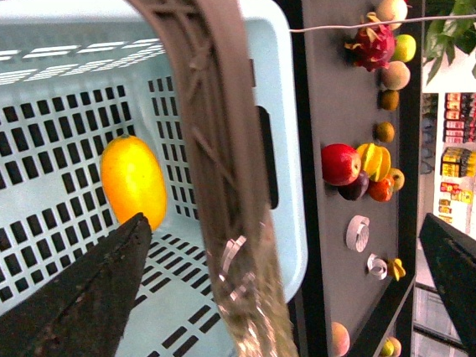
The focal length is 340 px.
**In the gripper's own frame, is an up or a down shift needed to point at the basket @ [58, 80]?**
Down

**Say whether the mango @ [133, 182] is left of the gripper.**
Yes

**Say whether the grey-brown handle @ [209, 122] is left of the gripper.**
Yes

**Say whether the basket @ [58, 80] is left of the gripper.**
Yes

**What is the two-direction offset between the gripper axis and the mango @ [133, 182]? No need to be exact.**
Left 12 centimeters, then down 12 centimeters

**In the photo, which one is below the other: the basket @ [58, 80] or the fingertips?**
The fingertips

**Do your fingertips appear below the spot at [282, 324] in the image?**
No

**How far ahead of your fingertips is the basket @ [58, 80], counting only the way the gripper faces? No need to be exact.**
Around 24 centimeters

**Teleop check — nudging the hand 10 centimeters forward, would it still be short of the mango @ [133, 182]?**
Yes

